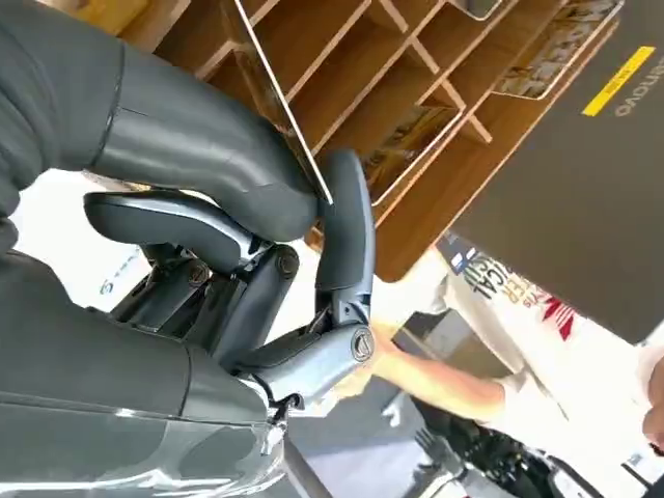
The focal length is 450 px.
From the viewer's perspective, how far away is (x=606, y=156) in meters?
0.34

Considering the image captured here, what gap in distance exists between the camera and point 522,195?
1.205ft

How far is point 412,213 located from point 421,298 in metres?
0.42

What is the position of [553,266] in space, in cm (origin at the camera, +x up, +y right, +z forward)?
(-1.2, 15.9, 32.1)

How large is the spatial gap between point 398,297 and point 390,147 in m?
0.42

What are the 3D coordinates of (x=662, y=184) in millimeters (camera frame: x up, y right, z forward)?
(44, 224, 303)

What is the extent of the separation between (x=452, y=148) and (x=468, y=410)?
59.0cm

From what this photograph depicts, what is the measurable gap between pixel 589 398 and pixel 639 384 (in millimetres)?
81

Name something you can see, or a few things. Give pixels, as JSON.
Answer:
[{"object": "card", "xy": [273, 98]}]

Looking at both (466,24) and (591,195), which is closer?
(466,24)

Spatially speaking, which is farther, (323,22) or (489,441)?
(489,441)

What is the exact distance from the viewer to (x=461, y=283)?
898 mm

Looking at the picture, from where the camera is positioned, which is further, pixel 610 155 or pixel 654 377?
pixel 654 377

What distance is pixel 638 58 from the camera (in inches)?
14.38

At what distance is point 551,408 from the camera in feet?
2.51

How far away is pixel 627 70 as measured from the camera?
366 millimetres

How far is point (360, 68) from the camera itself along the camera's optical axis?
0.675 feet

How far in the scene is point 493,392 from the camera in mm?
748
